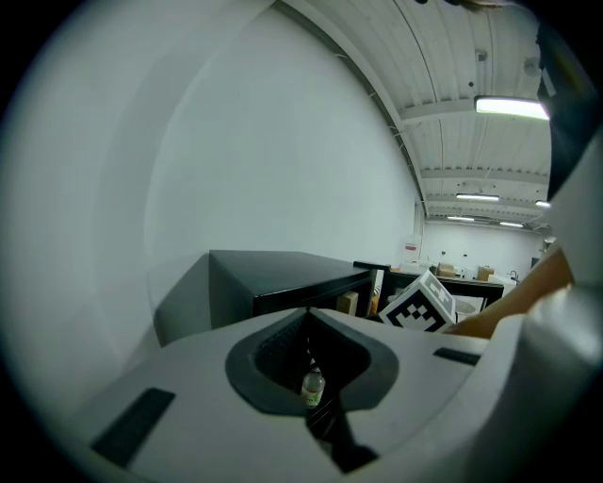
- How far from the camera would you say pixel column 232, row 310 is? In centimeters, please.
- About 20.0 cm.
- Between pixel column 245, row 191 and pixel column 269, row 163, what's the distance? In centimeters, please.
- Approximately 14.9 cm.
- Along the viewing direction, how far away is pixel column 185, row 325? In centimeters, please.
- It's 33.8 cm away.
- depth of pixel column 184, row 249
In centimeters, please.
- About 34.0 cm from the camera.
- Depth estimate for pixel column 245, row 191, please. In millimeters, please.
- Depth: 448 mm.
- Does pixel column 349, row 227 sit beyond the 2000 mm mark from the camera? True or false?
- false
